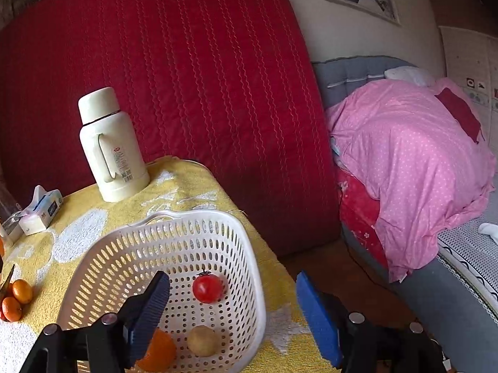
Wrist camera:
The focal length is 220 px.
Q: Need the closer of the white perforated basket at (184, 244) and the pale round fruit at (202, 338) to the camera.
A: the pale round fruit
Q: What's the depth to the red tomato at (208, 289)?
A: roughly 20.0cm
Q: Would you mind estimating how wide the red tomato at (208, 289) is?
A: roughly 3.0cm
